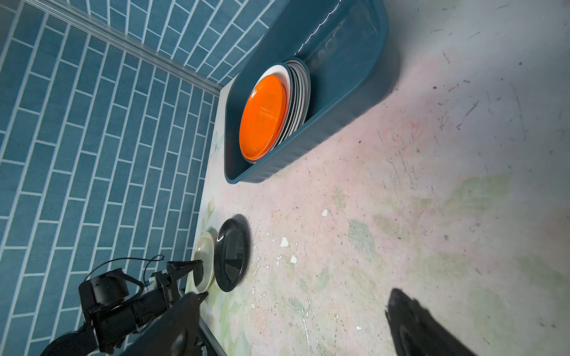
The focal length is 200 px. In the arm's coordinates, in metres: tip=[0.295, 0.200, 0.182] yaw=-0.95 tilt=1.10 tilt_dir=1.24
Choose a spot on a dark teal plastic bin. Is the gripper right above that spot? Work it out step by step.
Dark teal plastic bin: at (333, 33)
Where the gripper would land: (415, 280)
Gap right in the picture ~ -0.052 m
Gap up in the picture ~ 0.371 m
Picture right, in the arm's axes = (cos(yaw), sin(yaw)) = (cos(-0.95), sin(-0.95)) = (0.582, -0.813)
Picture up, in the arm's axes = (-sin(yaw), cos(yaw)) = (0.813, 0.582)
Move = gap right * picture right + gap up * picture up = -0.052 * (0.582, -0.813) + 0.371 * (0.813, 0.582) = (0.271, 0.258) m
Goal = tip + move = (0.295, 0.200) + (0.271, 0.258) = (0.566, 0.458) m
Distance to move = sqrt(0.271**2 + 0.258**2) = 0.374 m
Lined up (within 0.02 m)? 0.374 >= 0.02, so no
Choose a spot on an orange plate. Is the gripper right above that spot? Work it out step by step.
Orange plate: at (266, 106)
Where the gripper would land: (415, 280)
Gap right in the picture ~ -0.185 m
Gap up in the picture ~ 0.282 m
Picture right, in the arm's axes = (cos(yaw), sin(yaw)) = (cos(-0.95), sin(-0.95)) = (0.582, -0.813)
Picture up, in the arm's axes = (-sin(yaw), cos(yaw)) = (0.813, 0.582)
Move = gap right * picture right + gap up * picture up = -0.185 * (0.582, -0.813) + 0.282 * (0.813, 0.582) = (0.122, 0.315) m
Goal = tip + move = (0.295, 0.200) + (0.122, 0.315) = (0.417, 0.515) m
Distance to move = sqrt(0.122**2 + 0.315**2) = 0.338 m
Lined up (within 0.02 m)? 0.338 >= 0.02, so no
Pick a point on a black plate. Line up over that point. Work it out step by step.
Black plate: at (232, 247)
Where the gripper would land: (415, 280)
Gap right in the picture ~ -0.374 m
Gap up in the picture ~ 0.048 m
Picture right, in the arm's axes = (cos(yaw), sin(yaw)) = (cos(-0.95), sin(-0.95)) = (0.582, -0.813)
Picture up, in the arm's axes = (-sin(yaw), cos(yaw)) = (0.813, 0.582)
Move = gap right * picture right + gap up * picture up = -0.374 * (0.582, -0.813) + 0.048 * (0.813, 0.582) = (-0.179, 0.332) m
Goal = tip + move = (0.295, 0.200) + (-0.179, 0.332) = (0.116, 0.532) m
Distance to move = sqrt((-0.179)**2 + 0.332**2) = 0.377 m
Lined up already (within 0.02 m)? 0.377 >= 0.02, so no
